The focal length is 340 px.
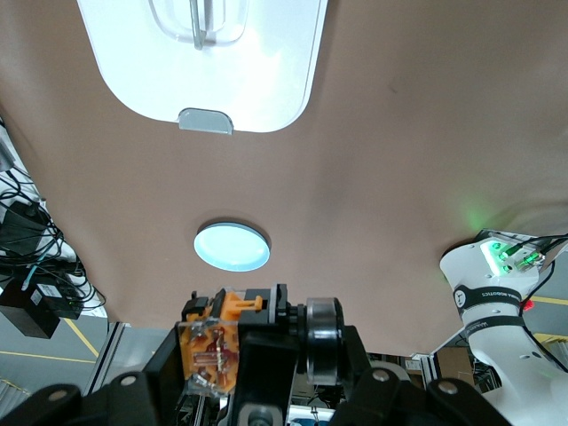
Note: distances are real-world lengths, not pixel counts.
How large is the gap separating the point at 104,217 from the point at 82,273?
31.8 centimetres

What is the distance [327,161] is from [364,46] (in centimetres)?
21.6

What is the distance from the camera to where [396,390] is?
104mm

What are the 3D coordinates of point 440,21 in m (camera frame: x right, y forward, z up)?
(0.210, 0.461, 0.261)

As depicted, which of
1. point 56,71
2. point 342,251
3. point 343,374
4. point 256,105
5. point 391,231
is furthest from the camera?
point 342,251

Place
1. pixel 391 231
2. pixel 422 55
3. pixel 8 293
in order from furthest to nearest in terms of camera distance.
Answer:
pixel 8 293 → pixel 391 231 → pixel 422 55

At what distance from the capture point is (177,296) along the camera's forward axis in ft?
3.62

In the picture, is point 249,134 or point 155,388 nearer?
point 155,388

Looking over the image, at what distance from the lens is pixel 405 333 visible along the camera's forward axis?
1.19 metres

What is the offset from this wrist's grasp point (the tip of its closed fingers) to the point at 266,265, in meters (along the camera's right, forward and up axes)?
(-0.041, 0.766, -0.079)

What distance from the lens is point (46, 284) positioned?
1071 mm

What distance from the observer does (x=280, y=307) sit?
142mm

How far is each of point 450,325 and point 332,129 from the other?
87.7cm

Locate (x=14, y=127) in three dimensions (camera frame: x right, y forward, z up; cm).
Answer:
(-50.7, 63.5, 16.3)

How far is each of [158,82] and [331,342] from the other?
363 millimetres

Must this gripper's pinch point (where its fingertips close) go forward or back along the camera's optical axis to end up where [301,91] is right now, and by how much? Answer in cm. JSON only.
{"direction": "forward", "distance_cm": 22.6}

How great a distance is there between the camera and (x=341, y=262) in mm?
897

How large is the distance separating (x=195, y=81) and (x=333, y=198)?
0.41 meters

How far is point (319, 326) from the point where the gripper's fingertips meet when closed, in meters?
0.04

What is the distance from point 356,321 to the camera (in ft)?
3.78

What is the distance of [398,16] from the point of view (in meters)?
0.46

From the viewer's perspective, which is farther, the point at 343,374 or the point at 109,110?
the point at 109,110

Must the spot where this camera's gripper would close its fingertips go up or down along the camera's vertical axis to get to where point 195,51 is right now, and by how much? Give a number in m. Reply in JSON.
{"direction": "up", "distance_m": 0.233}

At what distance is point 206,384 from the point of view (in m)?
0.14

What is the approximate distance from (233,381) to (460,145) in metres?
0.60

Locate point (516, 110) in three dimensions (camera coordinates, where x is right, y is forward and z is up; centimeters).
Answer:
(37.2, 54.9, 16.8)
